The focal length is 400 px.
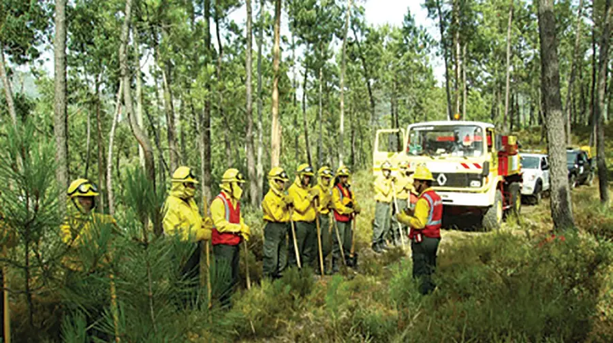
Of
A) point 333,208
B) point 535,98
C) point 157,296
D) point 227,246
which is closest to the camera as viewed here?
point 157,296

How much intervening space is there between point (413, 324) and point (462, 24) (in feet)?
68.6

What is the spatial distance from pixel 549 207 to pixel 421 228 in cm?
1016

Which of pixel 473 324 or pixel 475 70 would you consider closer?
pixel 473 324

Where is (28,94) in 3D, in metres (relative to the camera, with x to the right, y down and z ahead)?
(-11.53, -3.17, 16.64)

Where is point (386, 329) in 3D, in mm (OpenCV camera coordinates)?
(834, 1644, 4188)

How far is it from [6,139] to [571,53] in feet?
140

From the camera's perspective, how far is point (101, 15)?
56.4 feet

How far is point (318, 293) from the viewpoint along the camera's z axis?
18.1 feet

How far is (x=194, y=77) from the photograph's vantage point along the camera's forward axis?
18.0m

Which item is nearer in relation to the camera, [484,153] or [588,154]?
[484,153]

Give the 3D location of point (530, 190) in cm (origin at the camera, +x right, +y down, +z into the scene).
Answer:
(743, 64, 1330)

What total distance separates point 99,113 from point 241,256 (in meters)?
18.6

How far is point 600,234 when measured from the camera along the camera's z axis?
8.06 meters

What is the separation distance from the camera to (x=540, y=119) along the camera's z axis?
40.3 metres

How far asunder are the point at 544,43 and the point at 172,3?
1071cm

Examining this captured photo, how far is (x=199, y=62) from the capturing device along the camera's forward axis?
643 inches

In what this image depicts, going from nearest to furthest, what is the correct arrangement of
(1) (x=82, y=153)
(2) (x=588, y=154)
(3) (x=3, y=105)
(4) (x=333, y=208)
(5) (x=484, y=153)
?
(4) (x=333, y=208)
(5) (x=484, y=153)
(3) (x=3, y=105)
(2) (x=588, y=154)
(1) (x=82, y=153)

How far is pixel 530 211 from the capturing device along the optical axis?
41.0 ft

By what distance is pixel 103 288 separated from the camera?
182 cm

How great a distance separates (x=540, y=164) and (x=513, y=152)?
12.4ft

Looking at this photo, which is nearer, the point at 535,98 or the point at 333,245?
the point at 333,245

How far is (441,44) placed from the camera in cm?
2592
